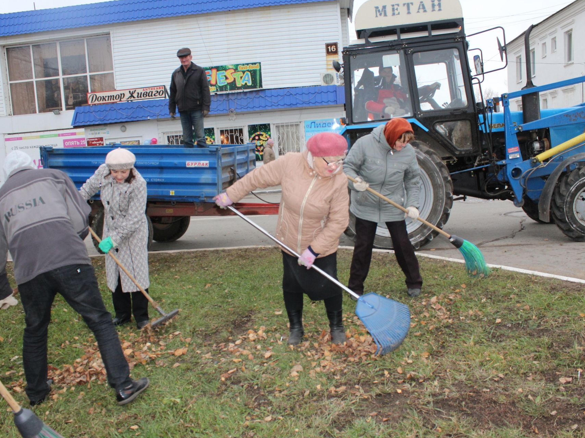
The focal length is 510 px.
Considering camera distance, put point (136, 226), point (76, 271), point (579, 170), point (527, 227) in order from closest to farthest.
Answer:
point (76, 271)
point (136, 226)
point (579, 170)
point (527, 227)

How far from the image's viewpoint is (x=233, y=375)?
374 cm

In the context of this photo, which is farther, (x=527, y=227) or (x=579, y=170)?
(x=527, y=227)

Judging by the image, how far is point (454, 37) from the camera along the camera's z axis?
699 centimetres

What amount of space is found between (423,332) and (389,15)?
4696 mm

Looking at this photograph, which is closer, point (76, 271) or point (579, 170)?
point (76, 271)

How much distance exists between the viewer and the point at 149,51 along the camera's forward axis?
19.2m

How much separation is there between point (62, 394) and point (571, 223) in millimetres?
6378

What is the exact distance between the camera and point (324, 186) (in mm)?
3713

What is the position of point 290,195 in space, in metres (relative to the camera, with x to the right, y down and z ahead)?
(-0.02, -0.17, 3.75)

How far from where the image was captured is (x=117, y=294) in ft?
15.5

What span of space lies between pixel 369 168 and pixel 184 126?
13.5ft

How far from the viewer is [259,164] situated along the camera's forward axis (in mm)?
18952

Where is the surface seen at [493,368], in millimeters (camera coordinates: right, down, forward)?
(1372, 1022, 3527)

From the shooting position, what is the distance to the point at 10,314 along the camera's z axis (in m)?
5.31

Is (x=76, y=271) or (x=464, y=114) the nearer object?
(x=76, y=271)

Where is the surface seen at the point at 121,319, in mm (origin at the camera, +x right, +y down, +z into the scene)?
(-1612, 949, 4794)

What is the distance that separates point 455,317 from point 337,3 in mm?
16165

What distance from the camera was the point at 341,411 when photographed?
3155 millimetres

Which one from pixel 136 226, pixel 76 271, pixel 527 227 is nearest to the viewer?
pixel 76 271

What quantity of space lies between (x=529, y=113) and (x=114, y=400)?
264 inches

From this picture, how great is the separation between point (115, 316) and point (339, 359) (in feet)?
7.74

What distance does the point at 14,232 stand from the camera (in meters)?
3.12
